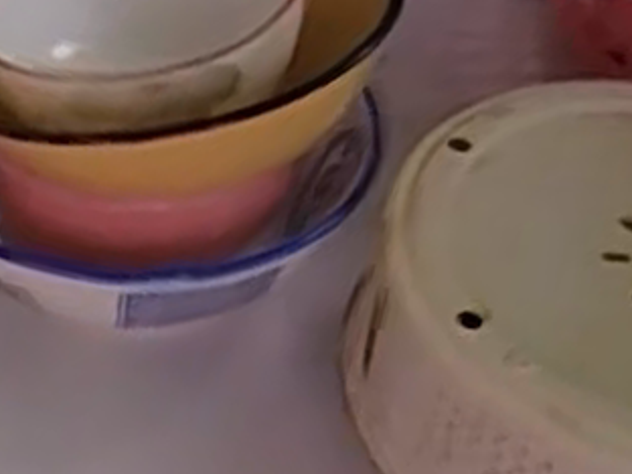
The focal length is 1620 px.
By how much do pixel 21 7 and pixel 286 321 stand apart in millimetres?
161

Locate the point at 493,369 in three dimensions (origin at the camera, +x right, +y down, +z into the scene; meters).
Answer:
(0.054, 0.041, 0.498)

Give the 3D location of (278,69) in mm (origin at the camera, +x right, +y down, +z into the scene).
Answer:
(-13, -58, 562)

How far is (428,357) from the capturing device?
0.513 m

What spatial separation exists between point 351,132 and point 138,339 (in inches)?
4.62

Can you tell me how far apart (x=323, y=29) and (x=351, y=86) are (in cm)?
2.7

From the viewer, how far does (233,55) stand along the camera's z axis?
22.13 inches

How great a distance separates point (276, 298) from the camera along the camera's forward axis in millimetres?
656

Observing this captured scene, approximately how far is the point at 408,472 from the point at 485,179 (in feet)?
0.347

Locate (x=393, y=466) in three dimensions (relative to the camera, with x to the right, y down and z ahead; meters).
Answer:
(0.026, 0.076, 0.543)

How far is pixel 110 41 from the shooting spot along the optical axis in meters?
0.613

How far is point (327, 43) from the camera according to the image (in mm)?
566

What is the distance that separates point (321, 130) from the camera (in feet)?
1.891

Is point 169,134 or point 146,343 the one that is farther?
point 146,343

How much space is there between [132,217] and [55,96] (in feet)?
0.193

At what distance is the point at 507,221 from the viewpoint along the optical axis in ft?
1.799

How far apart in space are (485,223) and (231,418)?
14.4 centimetres

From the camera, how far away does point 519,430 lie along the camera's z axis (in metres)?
0.483

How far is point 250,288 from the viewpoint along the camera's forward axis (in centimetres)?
59.0
